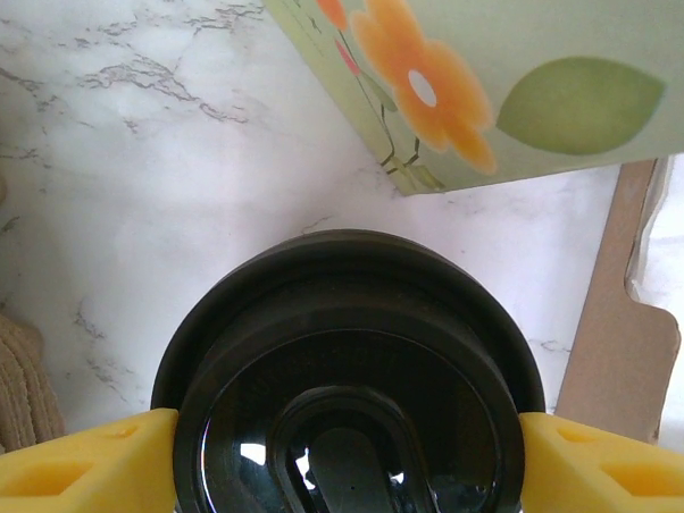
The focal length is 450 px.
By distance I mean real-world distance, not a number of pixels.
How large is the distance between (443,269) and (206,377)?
52 mm

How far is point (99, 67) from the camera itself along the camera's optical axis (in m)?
0.178

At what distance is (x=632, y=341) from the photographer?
0.166 meters

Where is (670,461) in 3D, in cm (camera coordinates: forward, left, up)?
(6.9, -5.2, -3.2)

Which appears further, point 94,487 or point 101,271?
point 101,271

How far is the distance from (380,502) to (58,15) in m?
0.206

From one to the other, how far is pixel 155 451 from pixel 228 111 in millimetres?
141

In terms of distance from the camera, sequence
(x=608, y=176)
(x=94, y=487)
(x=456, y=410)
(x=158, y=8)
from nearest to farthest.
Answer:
(x=94, y=487)
(x=456, y=410)
(x=158, y=8)
(x=608, y=176)

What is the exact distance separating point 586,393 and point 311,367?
156mm

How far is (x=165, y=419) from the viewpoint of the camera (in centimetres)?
8.5

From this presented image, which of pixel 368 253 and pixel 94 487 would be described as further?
pixel 368 253

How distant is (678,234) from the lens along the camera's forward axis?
0.171 metres

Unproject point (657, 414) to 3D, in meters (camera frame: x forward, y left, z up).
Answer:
(0.148, -0.107, -0.054)

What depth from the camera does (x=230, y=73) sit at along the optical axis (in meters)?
0.182

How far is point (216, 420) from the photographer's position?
0.281 feet

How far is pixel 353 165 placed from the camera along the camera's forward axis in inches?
7.45

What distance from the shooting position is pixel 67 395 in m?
0.189

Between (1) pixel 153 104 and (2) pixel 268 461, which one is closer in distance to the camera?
(2) pixel 268 461

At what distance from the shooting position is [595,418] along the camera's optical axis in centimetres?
17.9

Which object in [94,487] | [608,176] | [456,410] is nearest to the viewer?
[94,487]

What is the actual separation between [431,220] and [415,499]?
0.128 m

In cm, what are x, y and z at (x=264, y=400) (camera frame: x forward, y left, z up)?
(8.5, 1.5, -2.7)

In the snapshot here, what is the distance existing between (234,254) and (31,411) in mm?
88
